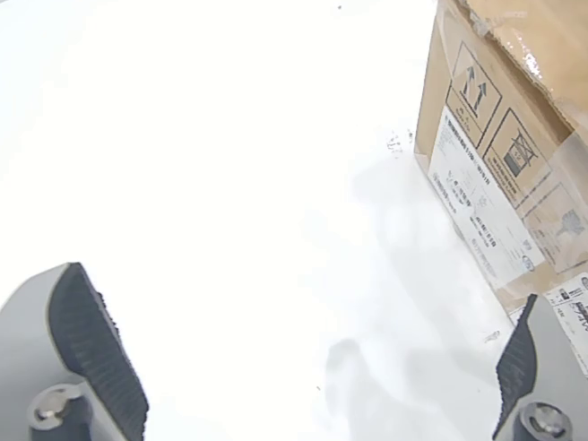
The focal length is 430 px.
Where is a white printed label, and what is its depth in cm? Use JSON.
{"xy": [503, 246], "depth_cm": 25.9}
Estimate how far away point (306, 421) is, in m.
0.316
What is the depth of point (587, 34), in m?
0.162
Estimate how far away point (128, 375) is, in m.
0.108
